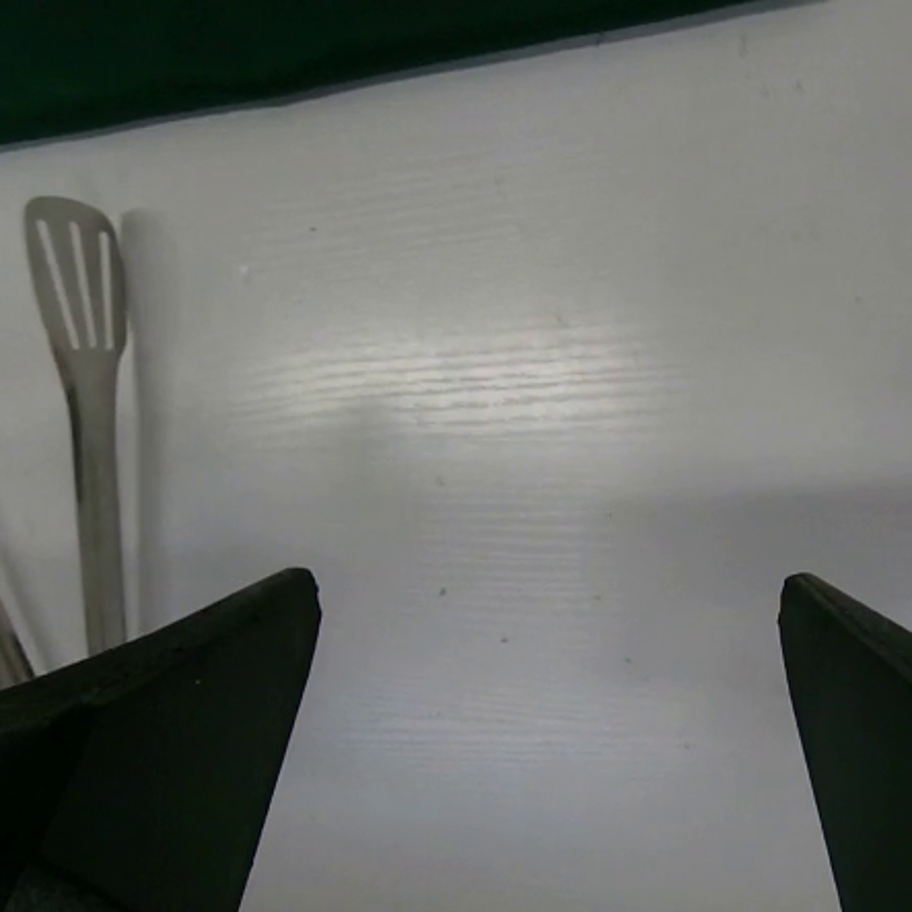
Along the approach direction, how far must the gripper still advance to reach the dark green cloth at 15,71?

0.235 m or so.

Test item: indicate whether the dark green cloth at 15,71 is located left or right of the gripper.

Left, no doubt.

